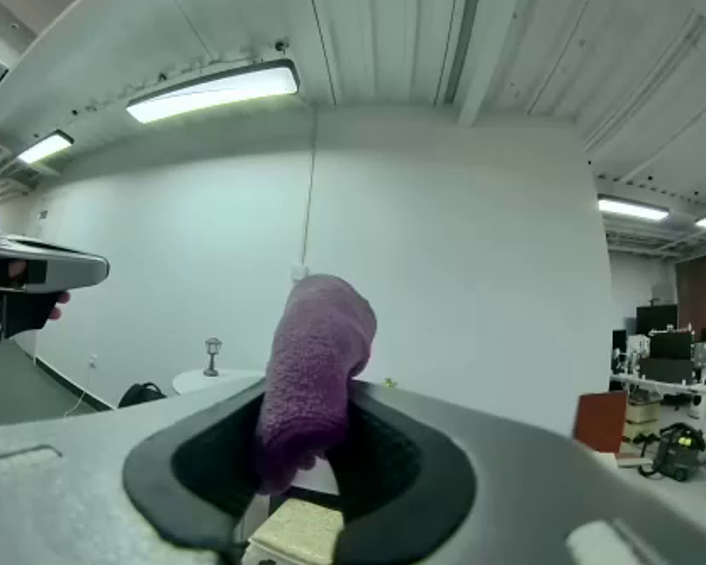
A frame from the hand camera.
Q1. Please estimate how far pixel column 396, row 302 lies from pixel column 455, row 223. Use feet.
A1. Roughly 1.9ft

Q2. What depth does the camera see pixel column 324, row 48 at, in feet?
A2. Roughly 3.8ft

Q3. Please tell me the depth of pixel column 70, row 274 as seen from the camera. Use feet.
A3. Roughly 0.4ft

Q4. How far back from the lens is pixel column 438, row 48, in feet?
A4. Roughly 3.8ft

